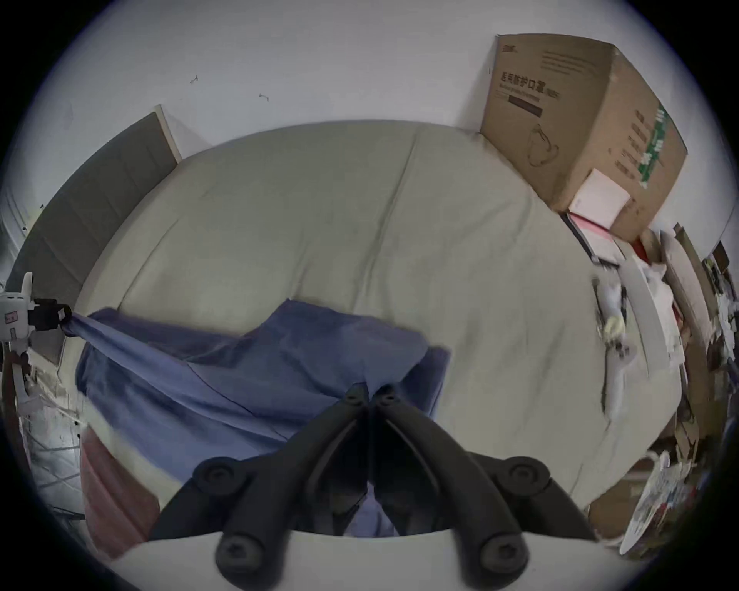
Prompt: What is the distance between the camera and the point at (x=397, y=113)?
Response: 27.1 in.

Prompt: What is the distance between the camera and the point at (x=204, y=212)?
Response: 14.7 in.

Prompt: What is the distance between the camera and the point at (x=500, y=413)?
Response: 7.1 in.

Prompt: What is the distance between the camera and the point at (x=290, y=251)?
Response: 11.6 in.

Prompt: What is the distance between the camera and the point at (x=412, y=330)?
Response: 9.0 in.

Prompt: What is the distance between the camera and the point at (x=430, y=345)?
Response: 8.7 in.

